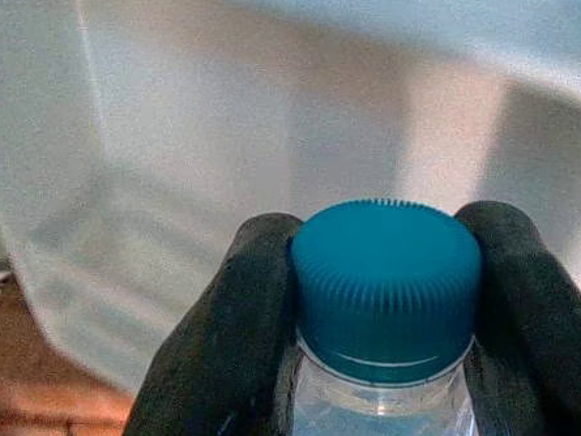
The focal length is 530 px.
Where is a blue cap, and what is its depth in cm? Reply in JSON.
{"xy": [387, 269], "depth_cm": 7.4}
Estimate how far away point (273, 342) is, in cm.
6.4
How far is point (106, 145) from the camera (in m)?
0.380
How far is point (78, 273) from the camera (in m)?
0.375
